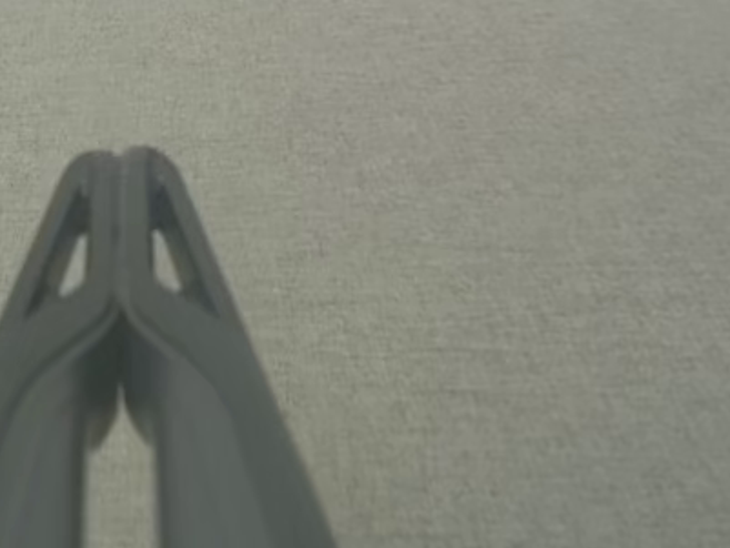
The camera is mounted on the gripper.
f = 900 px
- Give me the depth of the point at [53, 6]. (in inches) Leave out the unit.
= 14.8
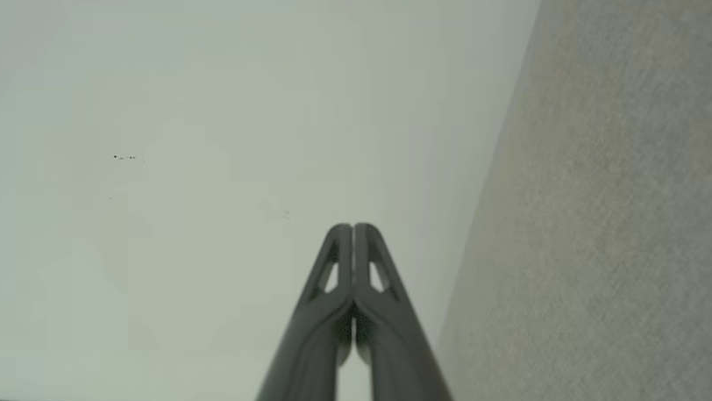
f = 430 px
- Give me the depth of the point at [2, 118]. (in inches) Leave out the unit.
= 24.6
